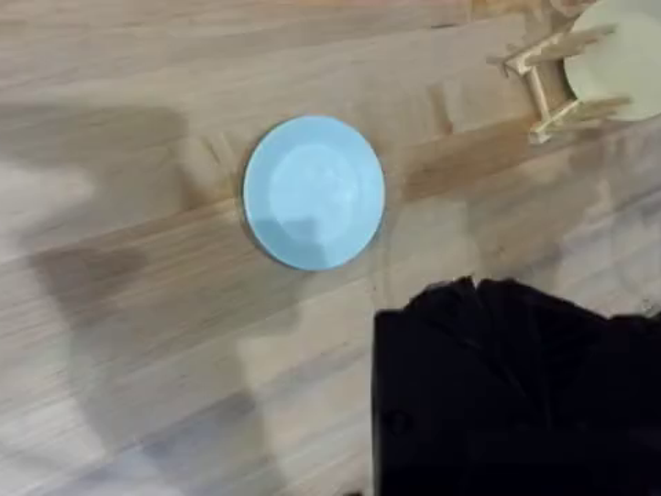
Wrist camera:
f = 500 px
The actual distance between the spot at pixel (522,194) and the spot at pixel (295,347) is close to 268 mm.
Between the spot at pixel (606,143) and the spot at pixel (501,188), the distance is 163 mm.
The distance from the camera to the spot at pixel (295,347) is 387 mm.
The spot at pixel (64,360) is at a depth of 317 mm.
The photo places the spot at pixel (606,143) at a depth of 532 mm.
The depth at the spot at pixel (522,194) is 482 mm.
